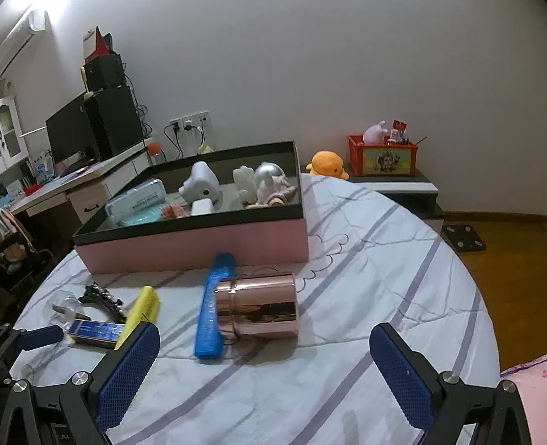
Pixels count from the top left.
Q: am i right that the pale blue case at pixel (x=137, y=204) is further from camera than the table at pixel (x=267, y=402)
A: Yes.
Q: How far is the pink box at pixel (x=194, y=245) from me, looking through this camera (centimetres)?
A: Approximately 23.1 centimeters.
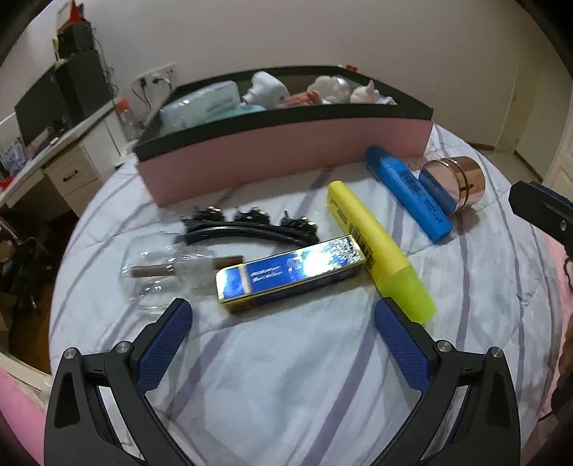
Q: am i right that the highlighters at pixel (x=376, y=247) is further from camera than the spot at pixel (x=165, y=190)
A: No.
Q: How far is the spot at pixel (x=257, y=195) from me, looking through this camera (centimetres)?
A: Approximately 16.5 centimeters.
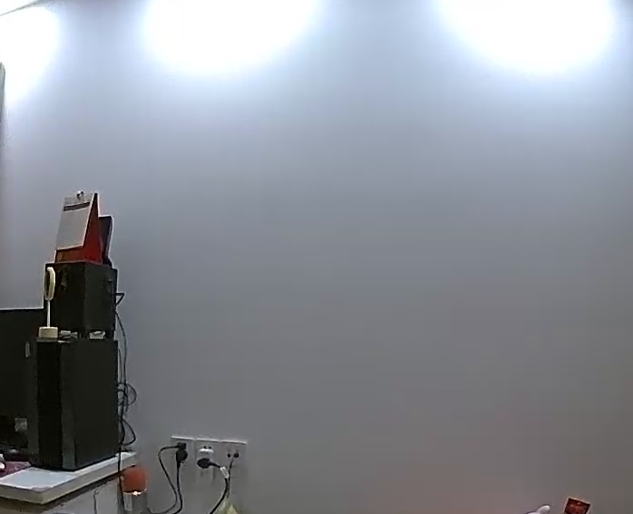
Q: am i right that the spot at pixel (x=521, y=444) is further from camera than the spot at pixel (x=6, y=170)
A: No.
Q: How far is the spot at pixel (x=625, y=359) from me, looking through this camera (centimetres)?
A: Approximately 151.8 centimeters.
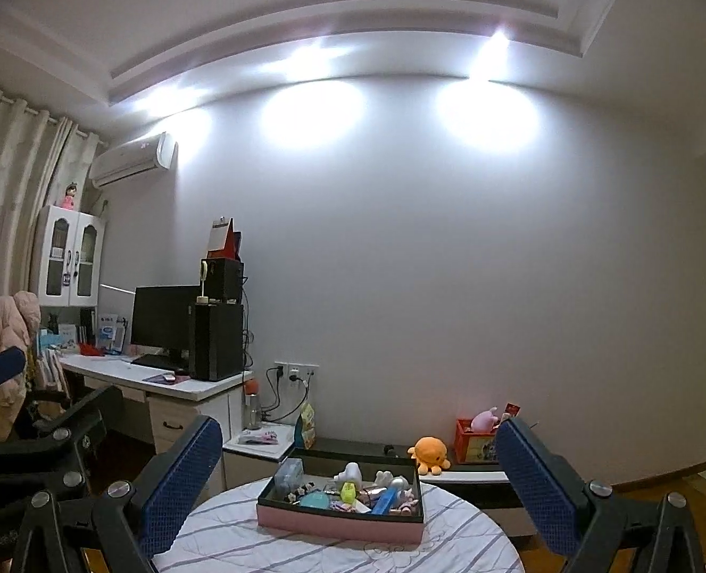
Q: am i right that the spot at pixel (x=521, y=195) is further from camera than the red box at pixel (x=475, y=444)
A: Yes.
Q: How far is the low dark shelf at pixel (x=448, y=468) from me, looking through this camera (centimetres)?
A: Approximately 124.4 centimeters.
